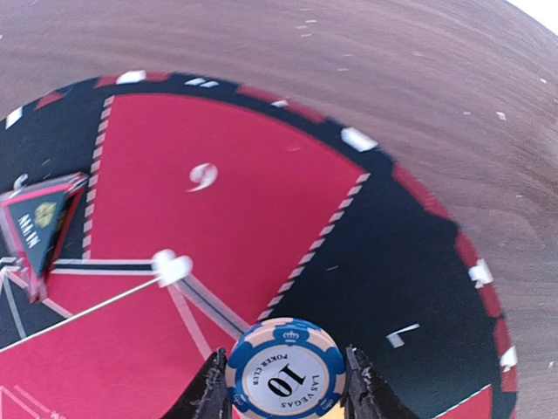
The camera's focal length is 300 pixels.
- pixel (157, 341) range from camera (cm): 11.6
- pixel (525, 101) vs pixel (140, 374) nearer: pixel (140, 374)
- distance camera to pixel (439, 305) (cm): 12.5
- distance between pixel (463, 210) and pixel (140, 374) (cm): 18.1
